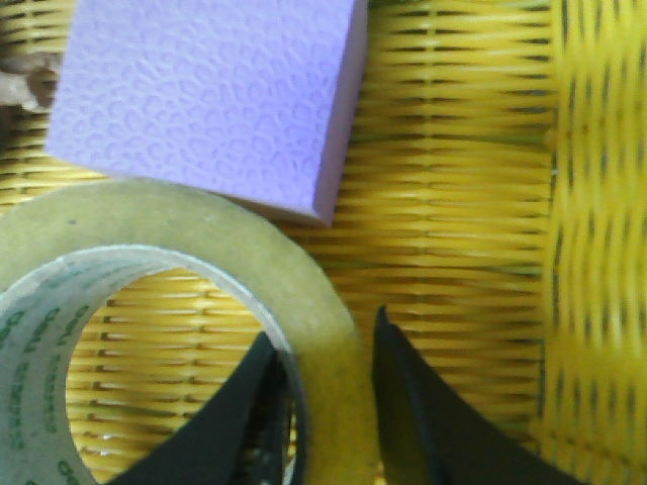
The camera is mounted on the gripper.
- Give me the depth of point (x=610, y=269). No need to be exact.
- 132 mm
- What's the distance from my viewpoint to point (x=325, y=408)? No need to be exact.
- 96 mm
- Distance of the tape located at (x=153, y=304) from the lens? No need to be exact.
- 173 mm
- Range to point (x=613, y=359)? No need to be exact.
- 129 mm
- How far apart are the tape located at (x=153, y=304) and point (x=376, y=130) in real space, point to point? No need to be exact.
- 97 mm
- How far is point (x=224, y=365) from where the picture was taken? No need to be exact.
- 168 mm
- I want to know how far point (x=547, y=177) is from point (x=613, y=359). No need to be exact.
- 57 mm
